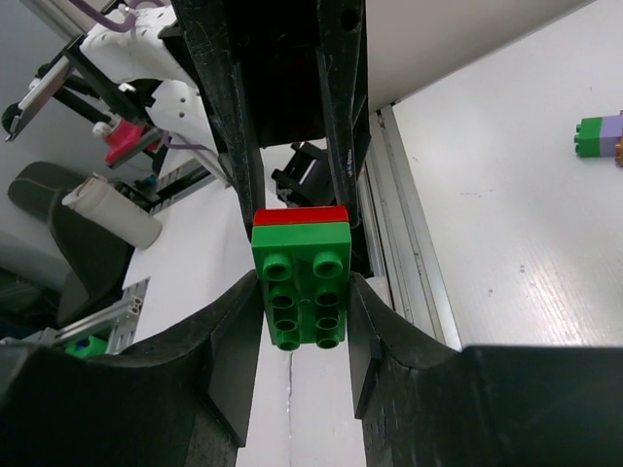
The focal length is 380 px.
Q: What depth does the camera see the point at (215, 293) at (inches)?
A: 26.1 inches
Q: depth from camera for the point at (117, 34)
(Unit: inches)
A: 14.7 inches
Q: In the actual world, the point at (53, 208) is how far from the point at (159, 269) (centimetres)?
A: 105.4 centimetres
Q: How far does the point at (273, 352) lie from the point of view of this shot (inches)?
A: 20.8 inches
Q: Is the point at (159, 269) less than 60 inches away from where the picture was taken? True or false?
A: True
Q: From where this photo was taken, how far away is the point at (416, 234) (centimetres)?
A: 51.0 centimetres
